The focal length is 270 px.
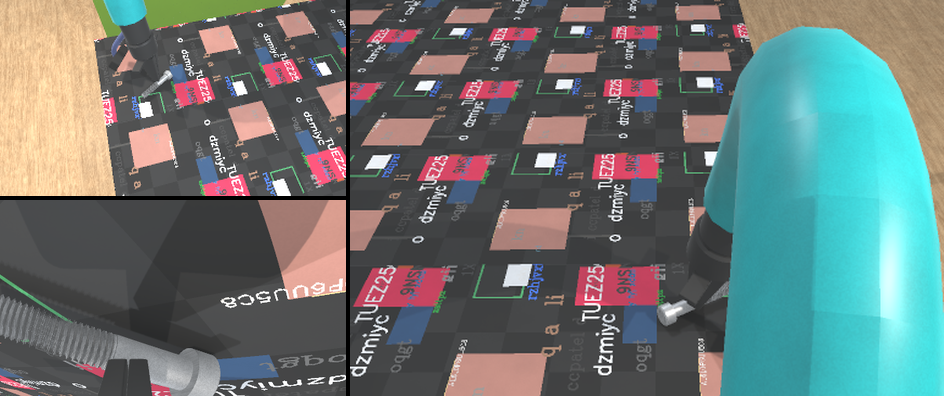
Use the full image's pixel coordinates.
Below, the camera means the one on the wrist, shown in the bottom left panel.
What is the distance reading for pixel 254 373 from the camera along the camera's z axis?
0.484 feet

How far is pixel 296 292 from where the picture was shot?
0.078 meters

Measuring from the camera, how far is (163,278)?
80mm

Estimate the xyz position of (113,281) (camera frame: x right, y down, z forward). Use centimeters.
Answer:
(-1.9, -0.5, 8.4)

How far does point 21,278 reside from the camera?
8.7 cm

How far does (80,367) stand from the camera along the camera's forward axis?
183 millimetres

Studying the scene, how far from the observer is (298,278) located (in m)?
0.072

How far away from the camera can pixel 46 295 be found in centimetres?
9.6

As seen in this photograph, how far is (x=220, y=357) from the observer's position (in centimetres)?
13.1

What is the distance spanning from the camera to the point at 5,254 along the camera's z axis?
7.6cm
